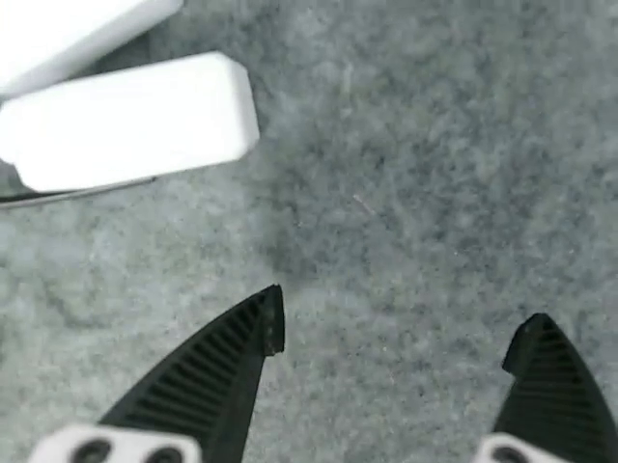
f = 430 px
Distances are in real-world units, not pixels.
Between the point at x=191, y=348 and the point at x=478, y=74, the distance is 0.097 m.
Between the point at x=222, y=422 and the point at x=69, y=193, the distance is 0.081 m.
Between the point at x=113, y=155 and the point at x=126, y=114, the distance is 0.009 m.
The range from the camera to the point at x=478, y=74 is 0.113 m.
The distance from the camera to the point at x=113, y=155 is 0.094 m.
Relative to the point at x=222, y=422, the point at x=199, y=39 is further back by 0.030 m.
